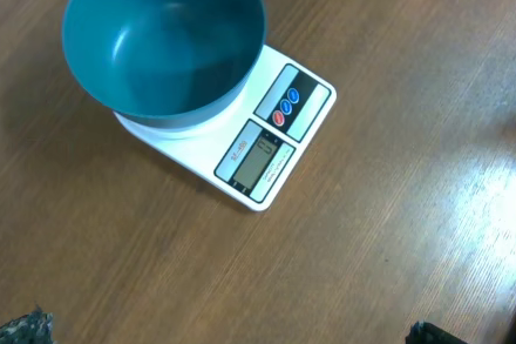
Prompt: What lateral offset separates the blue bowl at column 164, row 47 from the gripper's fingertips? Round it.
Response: left 7 cm

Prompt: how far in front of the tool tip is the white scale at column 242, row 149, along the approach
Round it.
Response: 29 cm

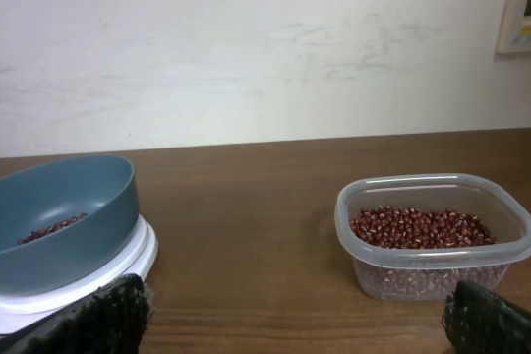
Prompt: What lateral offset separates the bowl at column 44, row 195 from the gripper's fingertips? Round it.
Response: left 29 cm

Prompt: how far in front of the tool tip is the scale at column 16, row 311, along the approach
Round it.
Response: 12 cm

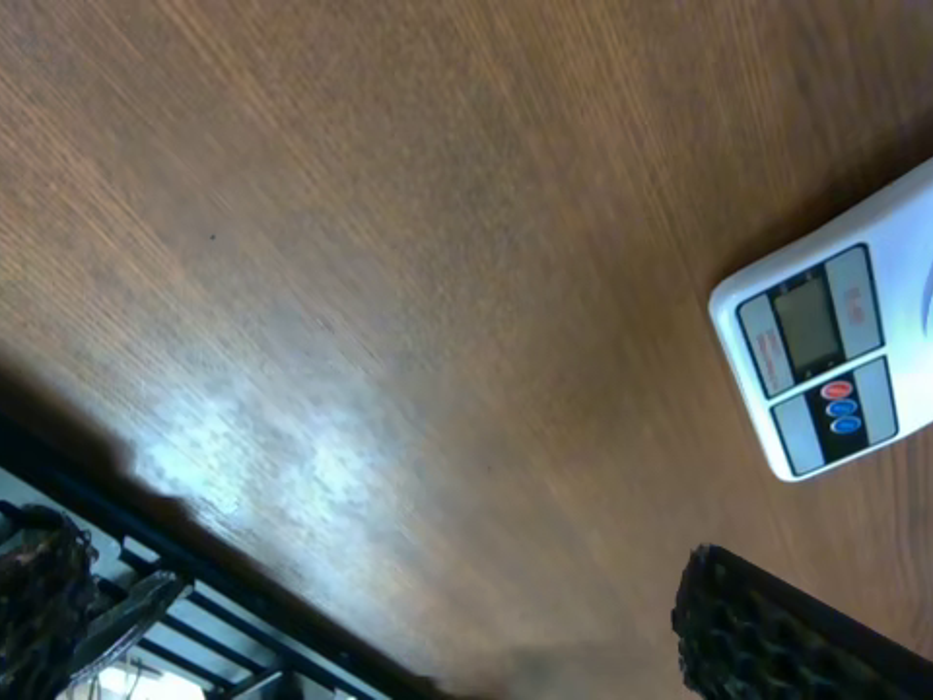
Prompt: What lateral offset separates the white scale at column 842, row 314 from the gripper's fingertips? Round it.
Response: right 20 cm

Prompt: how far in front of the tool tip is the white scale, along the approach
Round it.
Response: 19 cm

